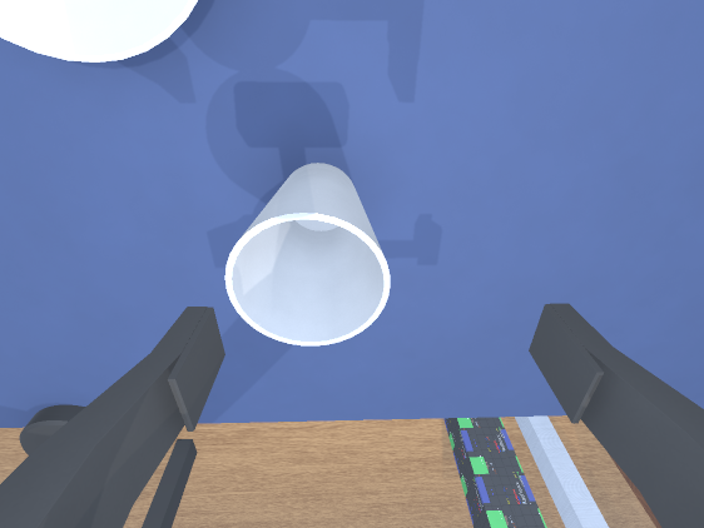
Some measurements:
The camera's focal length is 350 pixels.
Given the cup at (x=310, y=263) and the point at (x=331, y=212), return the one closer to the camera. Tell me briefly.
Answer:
The closer one is the point at (x=331, y=212).
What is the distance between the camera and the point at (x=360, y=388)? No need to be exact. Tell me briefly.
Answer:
The camera is 364mm from the point at (x=360, y=388).
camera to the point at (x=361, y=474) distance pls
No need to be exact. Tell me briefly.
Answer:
1740mm, roughly.
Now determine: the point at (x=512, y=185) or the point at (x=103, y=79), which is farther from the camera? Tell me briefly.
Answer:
The point at (x=512, y=185), it's more distant.
